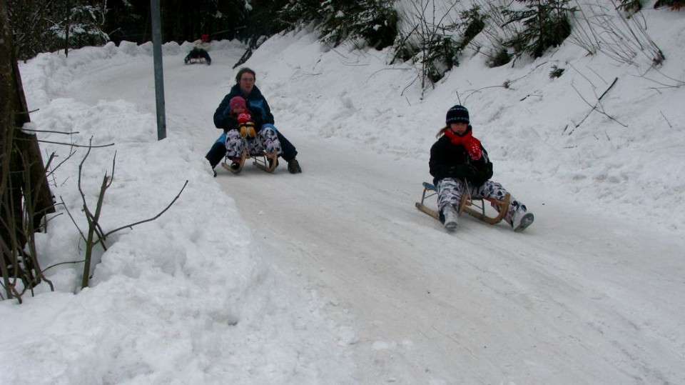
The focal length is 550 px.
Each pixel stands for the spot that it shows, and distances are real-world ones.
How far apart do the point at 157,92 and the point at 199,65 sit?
14259mm

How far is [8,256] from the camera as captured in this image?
6.83 ft

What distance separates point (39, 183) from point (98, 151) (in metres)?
2.66

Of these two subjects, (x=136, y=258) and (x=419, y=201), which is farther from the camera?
(x=419, y=201)

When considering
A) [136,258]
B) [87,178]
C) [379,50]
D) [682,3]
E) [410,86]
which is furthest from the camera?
[379,50]

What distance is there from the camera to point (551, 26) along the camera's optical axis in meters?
7.65

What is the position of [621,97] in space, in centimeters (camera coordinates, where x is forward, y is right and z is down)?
(618, 313, -107)

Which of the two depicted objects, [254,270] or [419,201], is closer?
[254,270]

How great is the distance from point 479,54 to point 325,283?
268 inches

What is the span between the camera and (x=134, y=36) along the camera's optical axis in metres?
27.5

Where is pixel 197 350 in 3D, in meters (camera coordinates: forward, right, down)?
(1.99, -0.52, 0.57)

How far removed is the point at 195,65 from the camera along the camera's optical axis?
18.0 meters

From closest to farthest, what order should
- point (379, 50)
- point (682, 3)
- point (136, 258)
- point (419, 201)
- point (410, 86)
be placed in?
point (136, 258) < point (419, 201) < point (682, 3) < point (410, 86) < point (379, 50)

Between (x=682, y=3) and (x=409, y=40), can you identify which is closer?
(x=682, y=3)

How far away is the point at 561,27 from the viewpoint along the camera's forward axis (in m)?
7.70

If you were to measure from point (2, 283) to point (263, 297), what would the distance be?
1.06 m

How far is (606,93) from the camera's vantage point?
250 inches

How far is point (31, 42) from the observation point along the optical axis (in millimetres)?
13766

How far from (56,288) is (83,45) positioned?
19667 millimetres

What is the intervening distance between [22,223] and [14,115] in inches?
17.7

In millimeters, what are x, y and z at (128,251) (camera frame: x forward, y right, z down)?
(2348, -912, 250)

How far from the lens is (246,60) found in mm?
16516

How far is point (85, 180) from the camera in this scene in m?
3.88
